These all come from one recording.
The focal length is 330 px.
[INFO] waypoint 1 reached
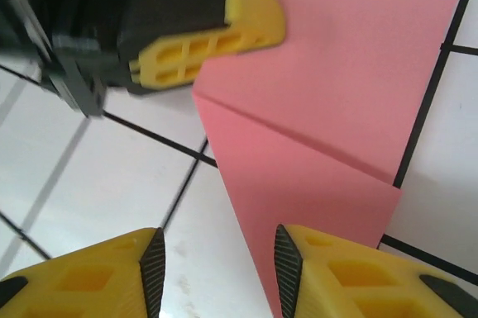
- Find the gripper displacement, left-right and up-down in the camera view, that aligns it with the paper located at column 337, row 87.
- Right by 5.2 cm and up by 2.3 cm
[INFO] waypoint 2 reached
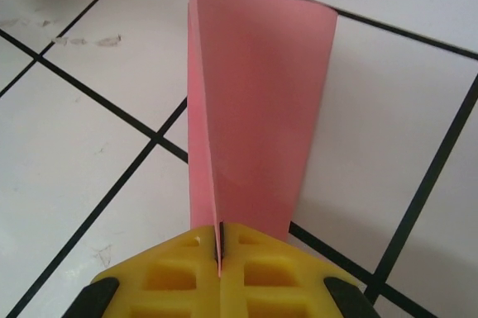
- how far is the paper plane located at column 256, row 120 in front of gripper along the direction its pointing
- 5.6 cm
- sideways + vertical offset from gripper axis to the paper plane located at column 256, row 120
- Right by 1.6 cm and up by 1.2 cm
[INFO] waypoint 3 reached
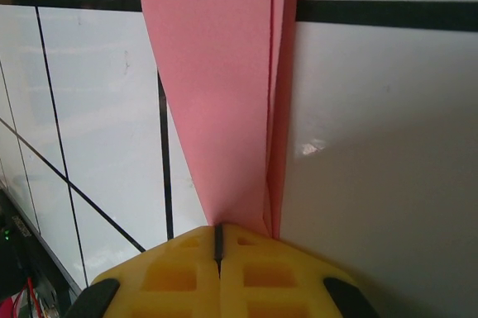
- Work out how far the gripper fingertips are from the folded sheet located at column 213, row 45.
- 5.5 cm
